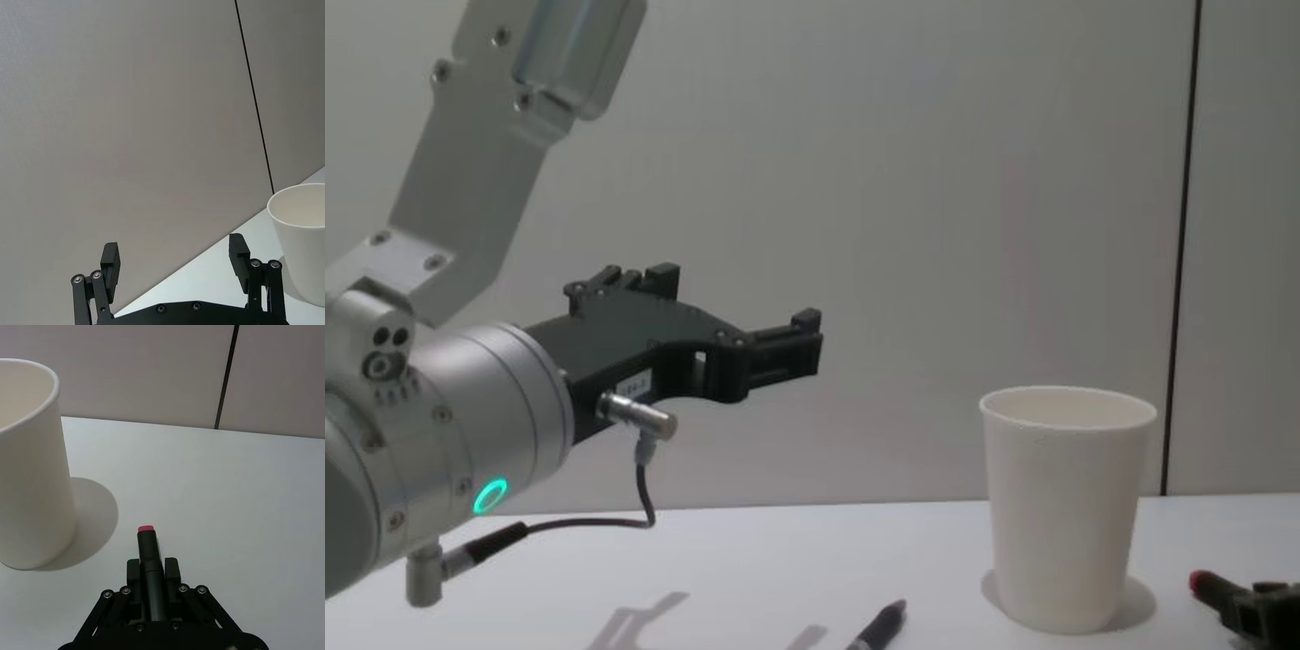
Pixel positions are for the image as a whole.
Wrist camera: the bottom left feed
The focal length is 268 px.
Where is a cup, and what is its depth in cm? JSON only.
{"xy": [5, 481], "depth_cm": 13.6}
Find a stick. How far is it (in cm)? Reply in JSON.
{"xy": [148, 558], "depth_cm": 16.0}
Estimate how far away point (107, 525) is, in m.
0.221
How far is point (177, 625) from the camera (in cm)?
10.8
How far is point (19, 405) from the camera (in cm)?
17.0
